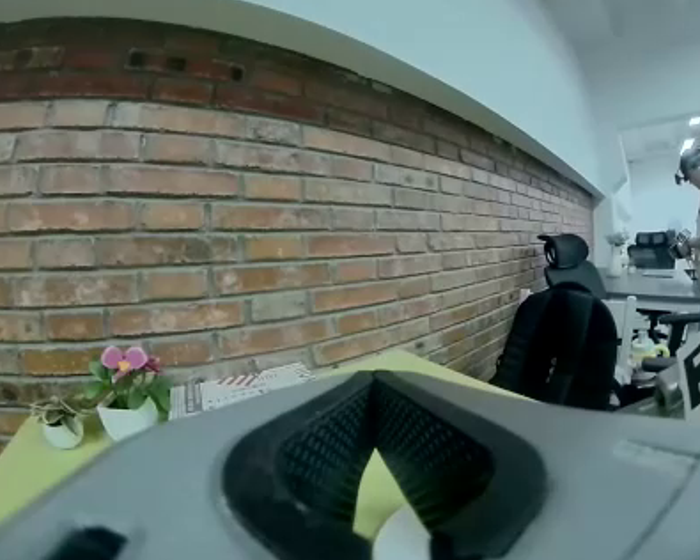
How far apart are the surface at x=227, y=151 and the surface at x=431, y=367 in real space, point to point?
Somewhere around 60.6 centimetres.

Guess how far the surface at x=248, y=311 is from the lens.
Approximately 49.0 centimetres.

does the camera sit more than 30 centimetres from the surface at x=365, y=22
yep

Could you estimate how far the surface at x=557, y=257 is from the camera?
Somewhere near 91.5 centimetres.

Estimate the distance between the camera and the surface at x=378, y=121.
Roughly 59.7 centimetres from the viewpoint.

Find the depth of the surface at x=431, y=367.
Estimated at 57.1 centimetres.

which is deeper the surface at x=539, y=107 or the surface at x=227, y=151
The surface at x=539, y=107 lies farther out.

